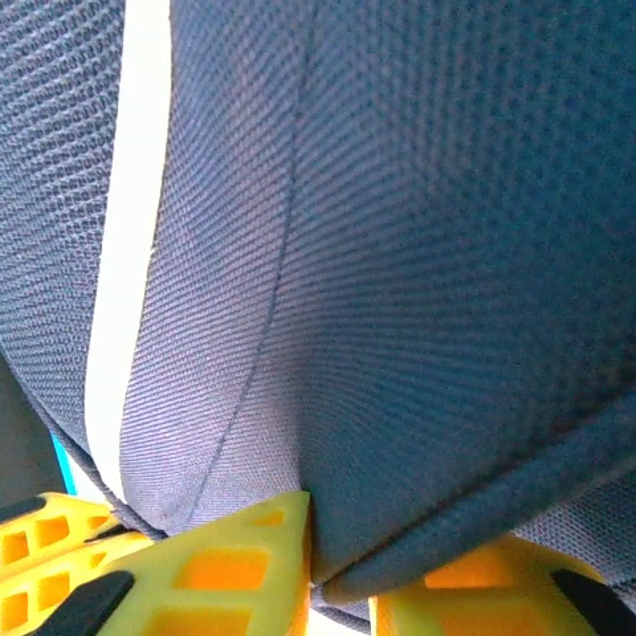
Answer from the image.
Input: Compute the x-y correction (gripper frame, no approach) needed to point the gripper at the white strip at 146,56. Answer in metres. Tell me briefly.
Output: Move the gripper 0.028 m left and 0.074 m up.
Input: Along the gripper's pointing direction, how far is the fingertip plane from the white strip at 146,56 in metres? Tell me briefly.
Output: Around 0.015 m to go.
